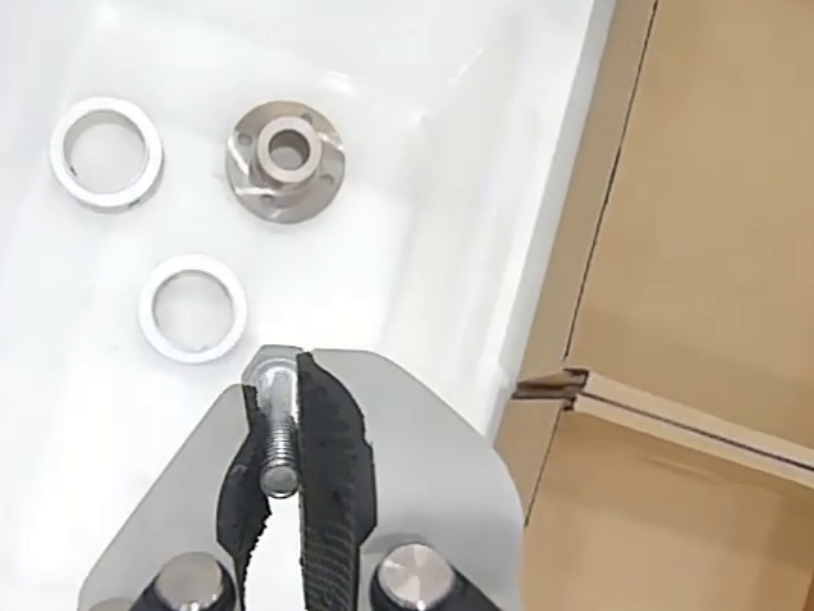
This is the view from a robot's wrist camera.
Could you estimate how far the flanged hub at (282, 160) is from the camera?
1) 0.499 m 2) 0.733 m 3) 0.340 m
3)
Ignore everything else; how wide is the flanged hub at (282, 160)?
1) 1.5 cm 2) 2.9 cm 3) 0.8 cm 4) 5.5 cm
4)
